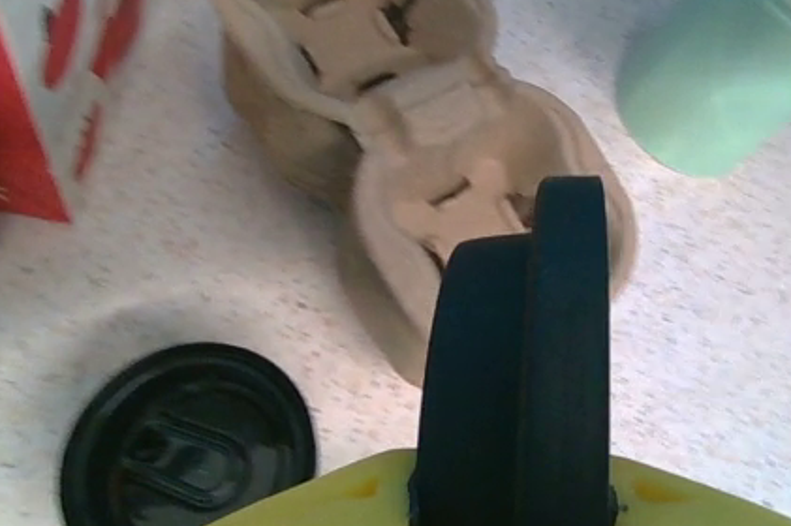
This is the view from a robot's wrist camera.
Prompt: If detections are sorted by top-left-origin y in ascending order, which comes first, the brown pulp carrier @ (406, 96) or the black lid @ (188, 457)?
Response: The brown pulp carrier.

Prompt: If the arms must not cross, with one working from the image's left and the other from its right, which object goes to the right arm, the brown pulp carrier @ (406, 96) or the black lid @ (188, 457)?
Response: The brown pulp carrier.

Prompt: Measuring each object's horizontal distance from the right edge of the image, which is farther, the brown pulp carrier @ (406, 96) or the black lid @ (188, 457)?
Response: The black lid.

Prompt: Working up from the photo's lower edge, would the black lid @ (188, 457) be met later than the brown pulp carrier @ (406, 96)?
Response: No.

